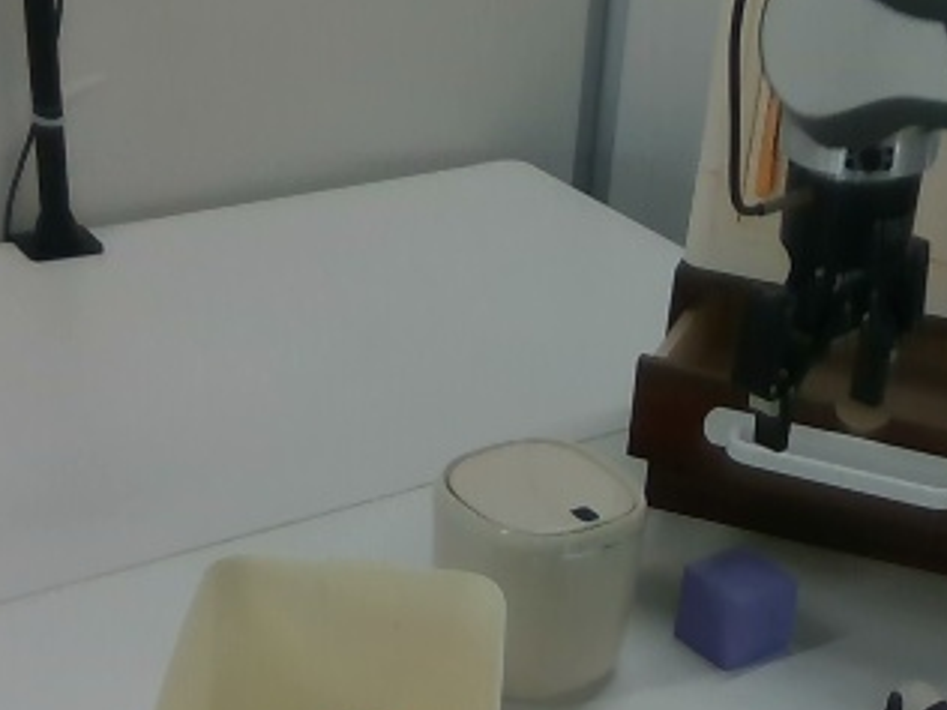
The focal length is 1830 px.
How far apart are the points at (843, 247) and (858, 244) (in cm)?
0.8
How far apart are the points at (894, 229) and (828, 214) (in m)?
0.039
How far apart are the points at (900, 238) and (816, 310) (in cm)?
6.1
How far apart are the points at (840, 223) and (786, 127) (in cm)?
5.9
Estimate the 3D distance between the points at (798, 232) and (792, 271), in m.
0.023
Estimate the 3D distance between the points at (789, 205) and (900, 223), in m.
0.062
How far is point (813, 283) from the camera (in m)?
1.019
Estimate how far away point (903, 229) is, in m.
1.008
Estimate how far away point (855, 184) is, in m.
0.993
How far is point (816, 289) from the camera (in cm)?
102.2
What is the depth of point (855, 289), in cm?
104.9
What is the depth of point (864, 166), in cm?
96.9
